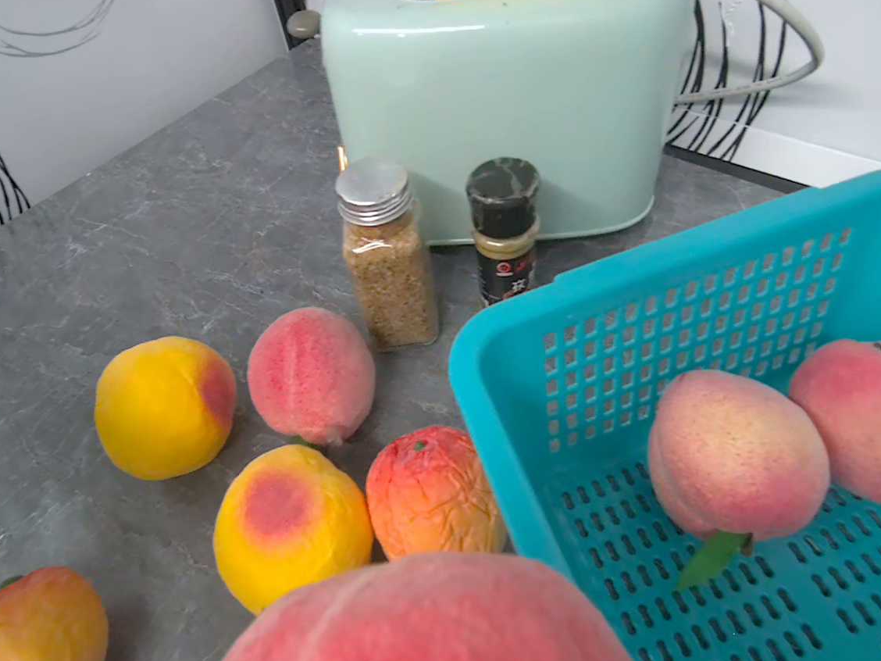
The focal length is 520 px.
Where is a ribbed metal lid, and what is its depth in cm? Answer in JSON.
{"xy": [373, 190], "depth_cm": 28.7}
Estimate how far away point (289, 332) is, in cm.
28.5
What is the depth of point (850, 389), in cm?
23.6
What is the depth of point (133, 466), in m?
0.294
